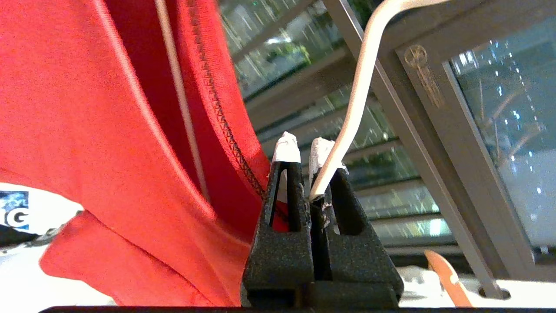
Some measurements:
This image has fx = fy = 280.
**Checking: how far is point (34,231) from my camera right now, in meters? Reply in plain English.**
The depth of point (34,231) is 0.579 m.

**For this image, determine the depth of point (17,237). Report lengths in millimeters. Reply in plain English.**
In this image, the depth of point (17,237) is roughly 567 mm.

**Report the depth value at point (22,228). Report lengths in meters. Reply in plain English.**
From where the picture was taken, point (22,228) is about 0.569 m away.

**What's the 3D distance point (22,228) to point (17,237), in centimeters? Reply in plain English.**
The straight-line distance between point (22,228) and point (17,237) is 2.0 cm.

